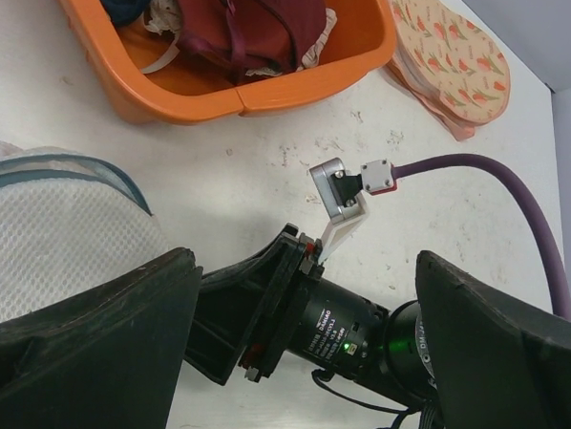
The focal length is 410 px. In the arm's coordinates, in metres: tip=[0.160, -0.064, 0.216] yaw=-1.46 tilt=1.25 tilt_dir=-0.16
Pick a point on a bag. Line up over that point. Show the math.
Bag: pixel (254, 16)
Where the gripper would land: (133, 289)
Error right in the image ≈ 0.040 m
Error up in the image ≈ 0.210 m
Image right, in the arm's axes = (cos(yaw), sin(yaw)) = (cos(-1.46), sin(-1.46)) = (0.111, -0.994)
Image up, in the arm's axes = (-sin(yaw), cos(yaw)) = (0.994, 0.111)
Move = error right × image right + error up × image up = 0.040 × (0.111, -0.994) + 0.210 × (0.994, 0.111) = (0.213, -0.016) m
Goal = tip + move = (0.160, -0.064) + (0.213, -0.016) = (0.373, -0.080) m
Length of the move = √(0.213² + (-0.016)²) = 0.214 m
Already lined up (within 0.02 m)? 0.214 ≥ 0.02, so no
